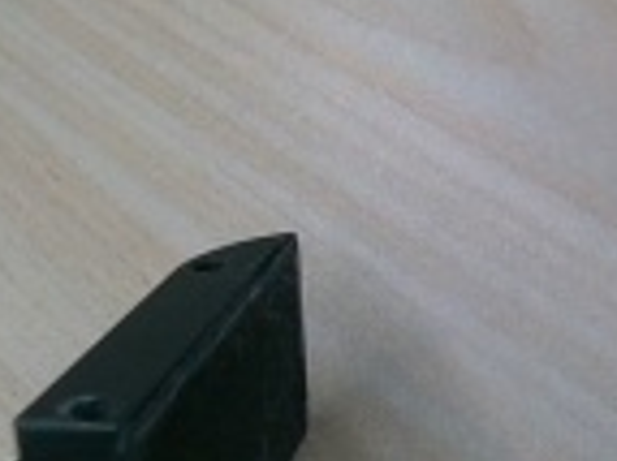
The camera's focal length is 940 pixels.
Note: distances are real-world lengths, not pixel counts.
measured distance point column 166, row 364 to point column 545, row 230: 2.3 inches
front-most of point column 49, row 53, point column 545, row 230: point column 545, row 230
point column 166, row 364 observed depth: 2.8 inches
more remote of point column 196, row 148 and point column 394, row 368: point column 196, row 148
